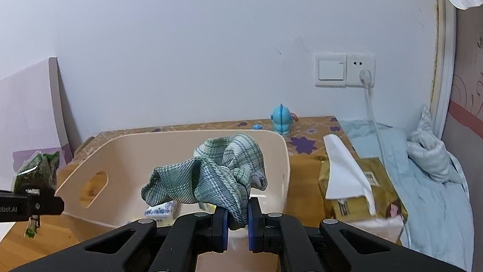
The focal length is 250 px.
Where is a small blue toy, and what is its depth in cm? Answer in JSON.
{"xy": [283, 118], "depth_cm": 58.0}
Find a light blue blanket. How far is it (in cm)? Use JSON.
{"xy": [439, 226], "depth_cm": 36.9}
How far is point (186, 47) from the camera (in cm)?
61.5
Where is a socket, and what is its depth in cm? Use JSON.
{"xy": [356, 62], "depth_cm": 59.3}
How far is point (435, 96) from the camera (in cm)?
59.2
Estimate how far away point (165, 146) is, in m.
0.405
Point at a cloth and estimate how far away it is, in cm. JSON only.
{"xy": [426, 149], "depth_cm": 46.4}
